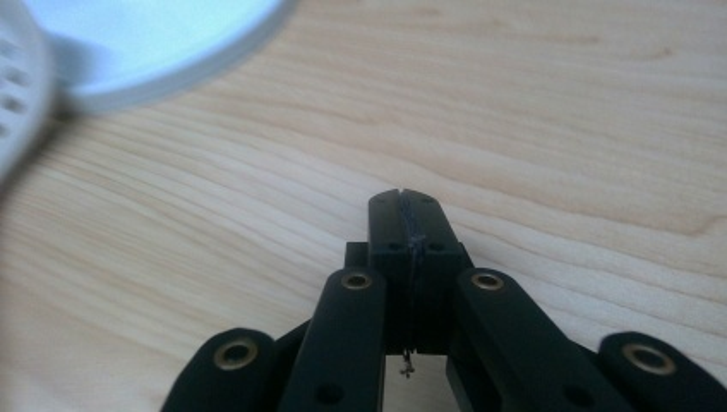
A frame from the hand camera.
Need the closer of the surface at (222, 388) and the surface at (364, 52) to the camera.
the surface at (222, 388)
Report the point-to-point distance between the surface at (108, 248) and the surface at (364, 52).
roughly 15.7 cm
How far apart, point to point, are the surface at (686, 236) and the surface at (333, 302)?
roughly 13.8 cm
For this photo, is the surface at (686, 236) or the surface at (405, 253) closer to the camera?
the surface at (405, 253)
What's the spatial distance between the surface at (405, 253) and the surface at (222, 388)?
roughly 4.2 cm
From the camera's point of view, is the surface at (400, 19) or the surface at (333, 302) farther away?
the surface at (400, 19)
